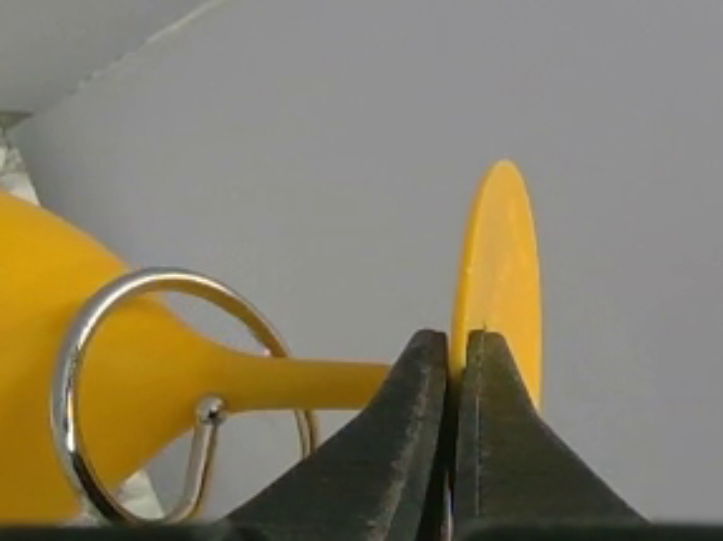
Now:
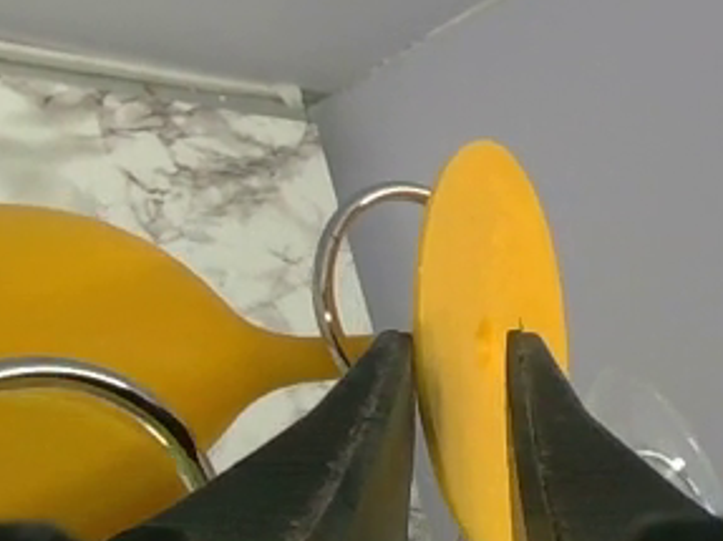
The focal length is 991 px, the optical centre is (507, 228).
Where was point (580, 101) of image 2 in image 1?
[319, 109]
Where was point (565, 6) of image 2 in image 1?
[295, 8]
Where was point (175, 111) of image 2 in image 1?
out of view
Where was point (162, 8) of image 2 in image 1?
out of view
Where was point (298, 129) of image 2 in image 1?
out of view
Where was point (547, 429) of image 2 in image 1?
on the gripper
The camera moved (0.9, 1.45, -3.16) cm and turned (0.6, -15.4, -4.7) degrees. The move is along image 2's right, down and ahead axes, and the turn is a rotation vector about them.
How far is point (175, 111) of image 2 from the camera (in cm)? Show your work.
Same point in image 1: out of view, so can't triangulate
Depth ≈ 63.7 cm
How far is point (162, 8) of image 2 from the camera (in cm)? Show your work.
Same point in image 1: out of view, so can't triangulate
Depth ≈ 58.6 cm
